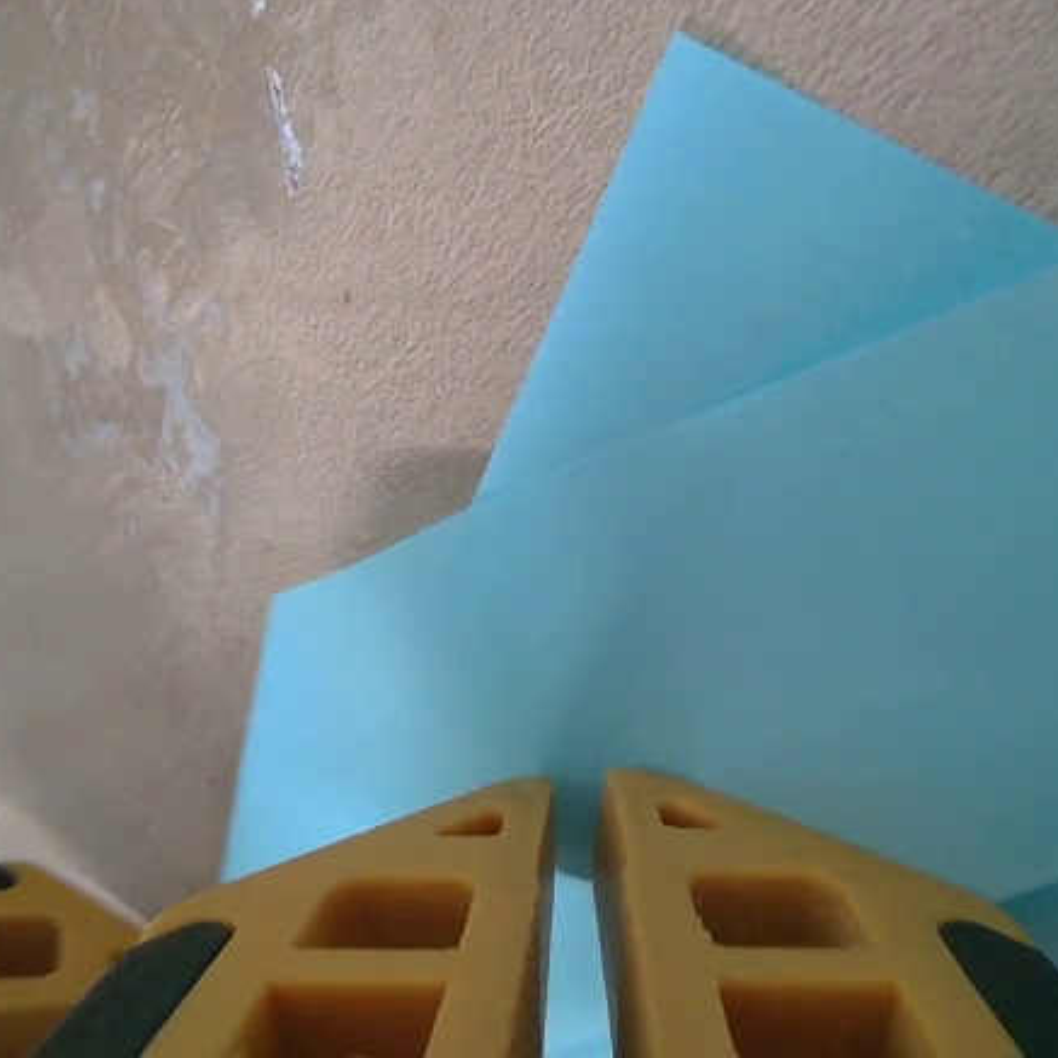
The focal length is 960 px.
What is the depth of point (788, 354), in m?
0.069
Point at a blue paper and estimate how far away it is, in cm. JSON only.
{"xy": [1020, 536], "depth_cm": 6.2}
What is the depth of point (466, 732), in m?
0.099
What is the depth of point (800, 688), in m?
0.074
